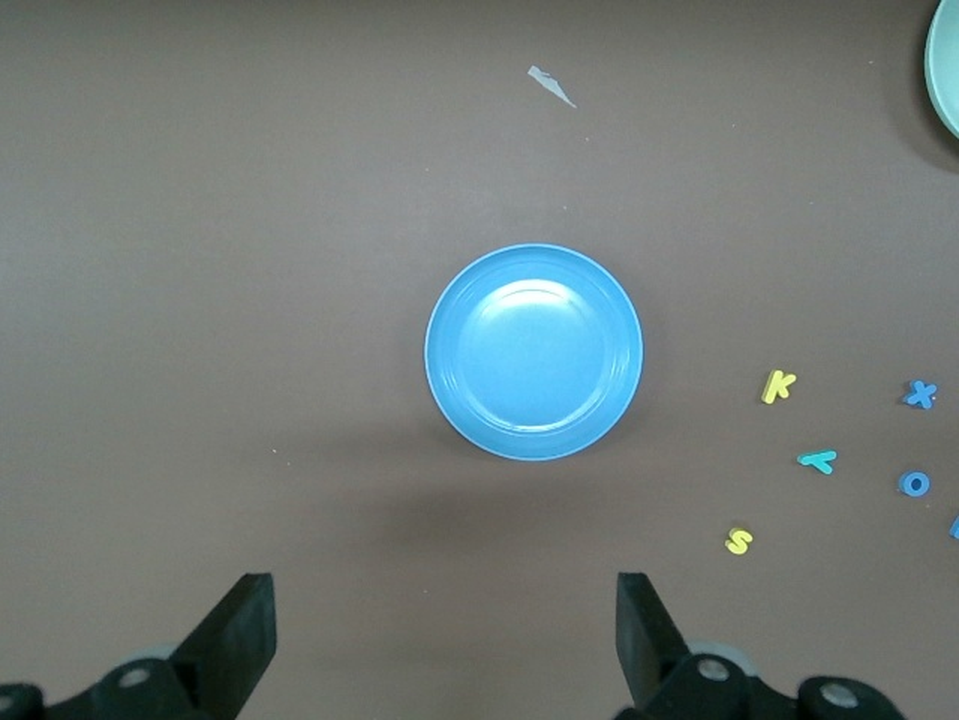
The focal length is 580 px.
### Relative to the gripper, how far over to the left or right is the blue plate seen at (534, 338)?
Right by 5.7 centimetres

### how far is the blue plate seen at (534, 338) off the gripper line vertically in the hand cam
Up by 5.5 centimetres

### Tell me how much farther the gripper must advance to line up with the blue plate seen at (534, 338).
Around 38.8 centimetres

